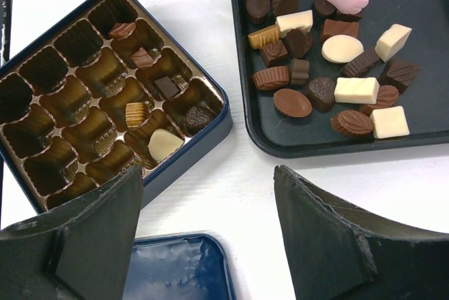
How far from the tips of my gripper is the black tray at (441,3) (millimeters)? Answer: 326
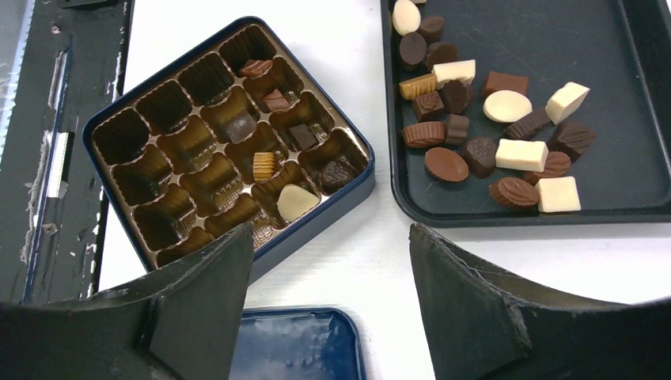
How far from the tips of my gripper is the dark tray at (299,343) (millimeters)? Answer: 160
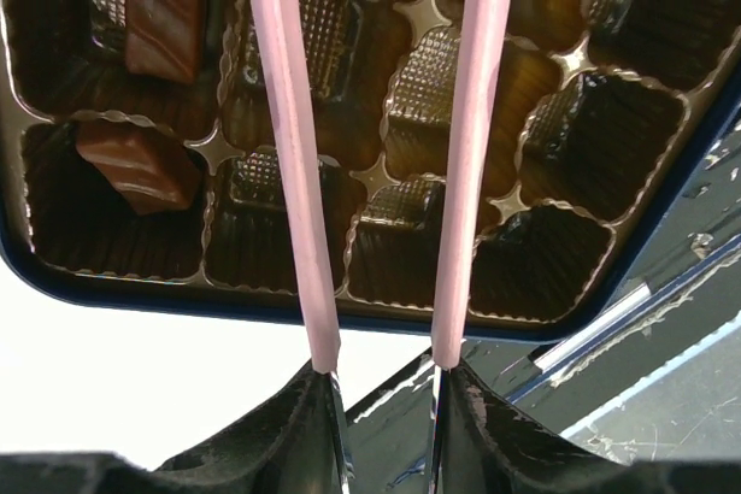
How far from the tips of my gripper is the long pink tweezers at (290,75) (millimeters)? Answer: 84
